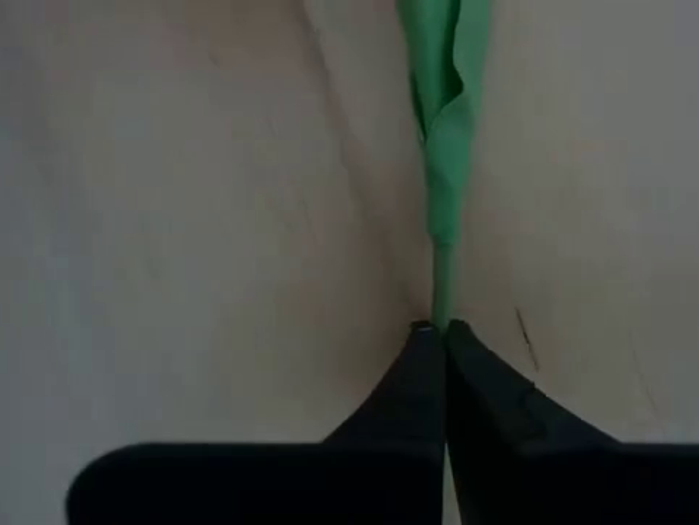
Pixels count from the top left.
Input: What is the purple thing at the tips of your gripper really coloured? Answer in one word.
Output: Green
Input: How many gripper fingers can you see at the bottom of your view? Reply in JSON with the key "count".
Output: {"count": 2}
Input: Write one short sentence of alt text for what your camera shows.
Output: A slender object meets the tips of a dark gripper over a pale surface in dim light.
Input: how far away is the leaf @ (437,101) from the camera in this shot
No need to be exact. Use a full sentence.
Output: The range from the camera to the leaf @ (437,101) is 101 mm.
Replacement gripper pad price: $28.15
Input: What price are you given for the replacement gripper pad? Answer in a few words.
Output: $28.15
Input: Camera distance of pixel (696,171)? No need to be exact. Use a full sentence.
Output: From the lens, pixel (696,171) is about 94 mm away.
